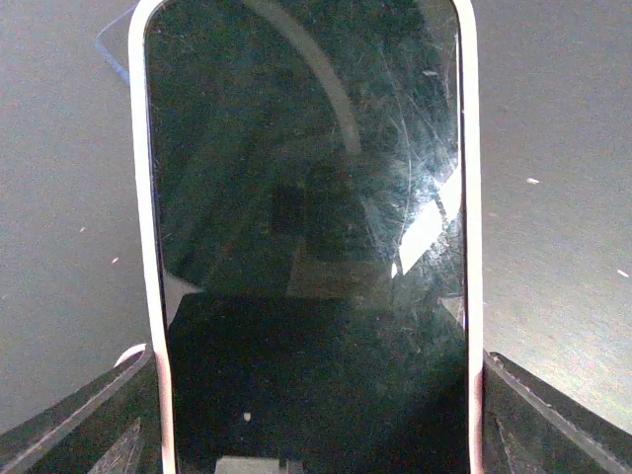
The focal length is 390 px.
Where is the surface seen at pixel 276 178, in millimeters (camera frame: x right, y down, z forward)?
(-9, -14, 86)

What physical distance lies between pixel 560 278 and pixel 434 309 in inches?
5.47

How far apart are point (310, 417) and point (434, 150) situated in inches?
2.58

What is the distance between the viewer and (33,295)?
220 mm

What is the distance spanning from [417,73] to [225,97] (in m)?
0.042

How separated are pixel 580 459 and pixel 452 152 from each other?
0.200 feet

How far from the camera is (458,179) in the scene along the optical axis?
0.085m

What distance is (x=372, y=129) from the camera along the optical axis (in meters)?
0.085

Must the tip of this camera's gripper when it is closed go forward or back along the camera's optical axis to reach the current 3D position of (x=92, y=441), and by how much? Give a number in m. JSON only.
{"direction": "back", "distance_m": 0.024}

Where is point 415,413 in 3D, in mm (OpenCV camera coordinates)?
(22, 39, 86)

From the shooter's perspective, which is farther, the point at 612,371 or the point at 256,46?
the point at 612,371

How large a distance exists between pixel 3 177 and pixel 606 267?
14.09 inches

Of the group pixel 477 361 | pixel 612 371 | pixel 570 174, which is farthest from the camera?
pixel 570 174

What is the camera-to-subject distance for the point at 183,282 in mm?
87

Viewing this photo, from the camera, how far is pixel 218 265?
0.284 ft

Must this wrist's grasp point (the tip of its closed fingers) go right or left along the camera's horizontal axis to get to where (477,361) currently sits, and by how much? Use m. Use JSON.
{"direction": "right", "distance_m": 0.035}

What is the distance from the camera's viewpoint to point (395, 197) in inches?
3.36

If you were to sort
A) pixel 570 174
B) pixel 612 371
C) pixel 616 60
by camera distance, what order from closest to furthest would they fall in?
pixel 612 371 < pixel 570 174 < pixel 616 60

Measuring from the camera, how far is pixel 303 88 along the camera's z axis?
0.278ft

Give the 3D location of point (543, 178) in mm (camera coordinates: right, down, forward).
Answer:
(122, -33, 207)

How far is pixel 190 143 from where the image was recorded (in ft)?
0.281

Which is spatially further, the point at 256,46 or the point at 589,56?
the point at 589,56

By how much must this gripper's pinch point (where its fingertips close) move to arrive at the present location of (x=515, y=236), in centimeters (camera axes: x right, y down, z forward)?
(10.1, -3.5, 10.2)

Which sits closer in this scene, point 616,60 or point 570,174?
point 570,174

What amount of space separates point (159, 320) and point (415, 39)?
85mm

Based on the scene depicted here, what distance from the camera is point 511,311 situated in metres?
0.186

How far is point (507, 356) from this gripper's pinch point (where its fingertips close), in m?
0.123
